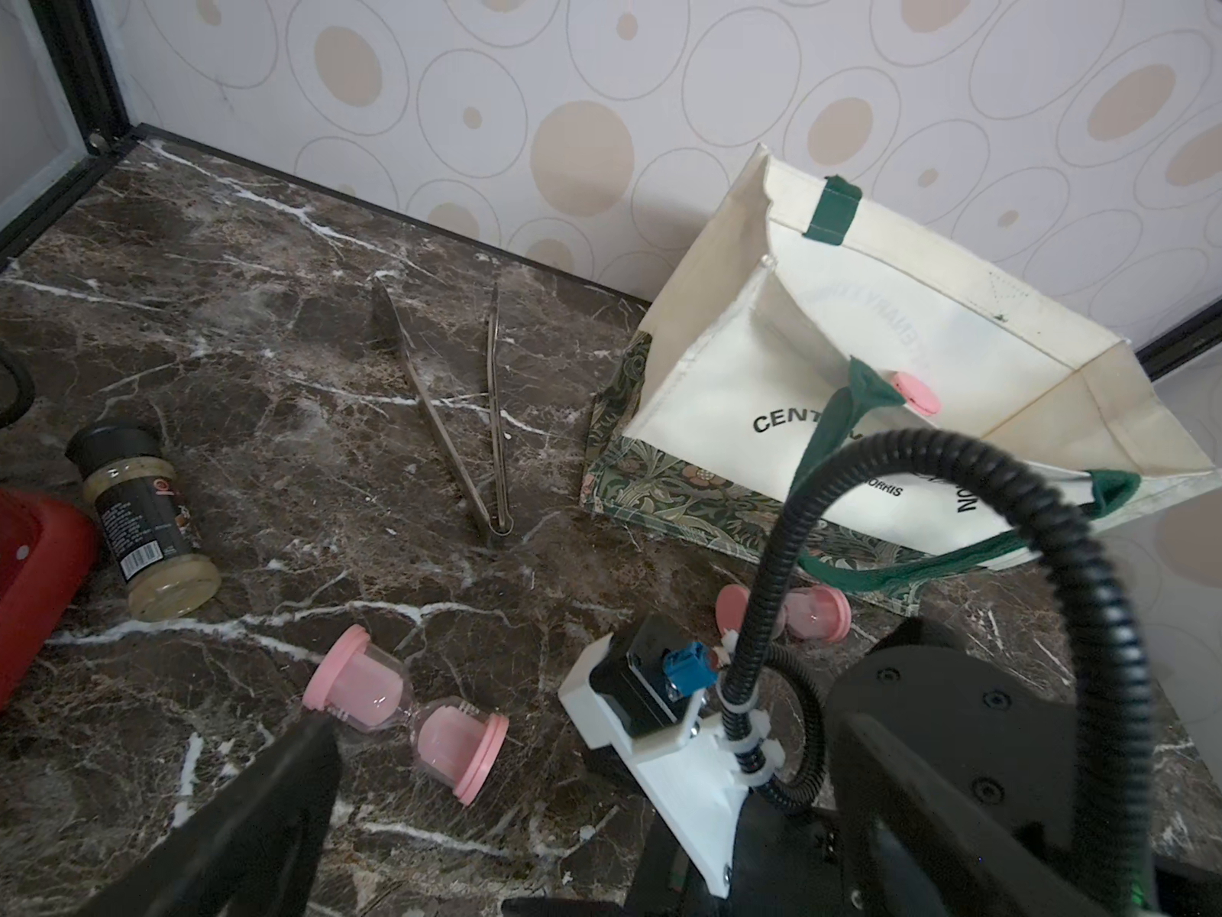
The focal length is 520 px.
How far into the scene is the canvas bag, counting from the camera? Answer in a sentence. The camera sees the canvas bag at a depth of 311 millimeters.
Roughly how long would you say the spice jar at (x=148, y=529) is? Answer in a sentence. The true length of the spice jar at (x=148, y=529), not its pixel size, is 113 millimeters.
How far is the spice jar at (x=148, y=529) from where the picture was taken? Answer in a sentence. The spice jar at (x=148, y=529) lies at roughly 269 millimeters from the camera.
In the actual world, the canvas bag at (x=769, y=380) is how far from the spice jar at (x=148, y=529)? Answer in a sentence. The canvas bag at (x=769, y=380) and the spice jar at (x=148, y=529) sit about 352 millimeters from each other.
